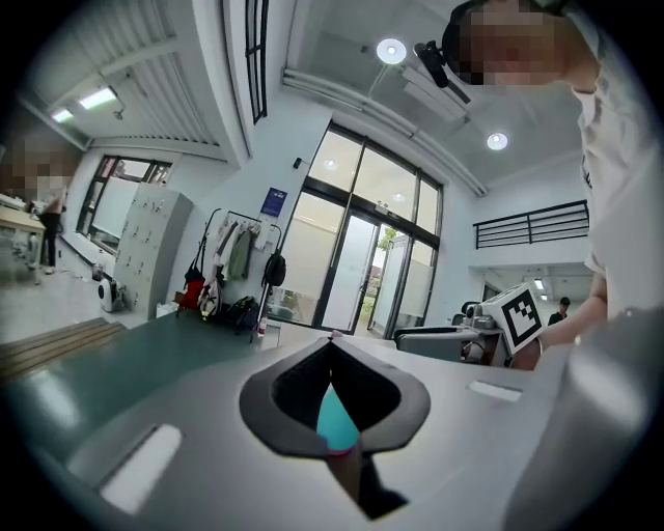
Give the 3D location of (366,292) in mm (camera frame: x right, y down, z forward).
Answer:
(699, 601, 3103)

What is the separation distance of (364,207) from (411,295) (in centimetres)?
210.7

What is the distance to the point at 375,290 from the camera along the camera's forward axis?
11.261ft

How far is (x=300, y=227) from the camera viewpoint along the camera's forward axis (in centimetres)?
262.3

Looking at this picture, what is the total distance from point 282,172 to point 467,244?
4661 millimetres

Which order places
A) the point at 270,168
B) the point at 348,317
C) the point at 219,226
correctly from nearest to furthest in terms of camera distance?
1. the point at 219,226
2. the point at 270,168
3. the point at 348,317

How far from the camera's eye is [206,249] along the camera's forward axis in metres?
1.76

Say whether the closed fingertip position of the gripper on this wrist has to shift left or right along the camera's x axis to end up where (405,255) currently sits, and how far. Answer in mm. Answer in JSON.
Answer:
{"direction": "right", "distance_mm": 1542}

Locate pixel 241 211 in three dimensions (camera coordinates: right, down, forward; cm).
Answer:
(-133.2, -76.9, 205.1)

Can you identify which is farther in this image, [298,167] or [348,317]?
[348,317]

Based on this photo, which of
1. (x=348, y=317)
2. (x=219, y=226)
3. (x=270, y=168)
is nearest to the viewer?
(x=219, y=226)

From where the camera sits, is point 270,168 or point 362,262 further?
point 362,262

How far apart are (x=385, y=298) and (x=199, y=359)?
3309mm

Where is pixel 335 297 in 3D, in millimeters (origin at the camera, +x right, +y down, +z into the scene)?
(61, 606, 2768)

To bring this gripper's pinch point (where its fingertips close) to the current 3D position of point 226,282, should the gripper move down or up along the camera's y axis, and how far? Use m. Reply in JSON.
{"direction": "down", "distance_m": 0.218}

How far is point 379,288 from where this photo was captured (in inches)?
138.05

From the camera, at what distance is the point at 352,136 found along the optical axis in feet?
9.66

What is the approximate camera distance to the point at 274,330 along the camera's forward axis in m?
2.21

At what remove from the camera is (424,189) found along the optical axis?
349.4cm

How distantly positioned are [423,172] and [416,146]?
736mm

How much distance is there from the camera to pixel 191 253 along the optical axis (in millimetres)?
1834

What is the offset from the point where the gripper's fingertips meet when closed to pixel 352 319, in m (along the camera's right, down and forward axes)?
(0.366, 1.009, 2.716)

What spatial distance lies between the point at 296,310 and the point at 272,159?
2.57 m

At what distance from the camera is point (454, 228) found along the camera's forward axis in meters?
3.29

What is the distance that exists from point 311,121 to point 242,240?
2.64m

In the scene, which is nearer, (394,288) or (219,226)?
(219,226)

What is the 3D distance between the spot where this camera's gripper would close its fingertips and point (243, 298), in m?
2.17
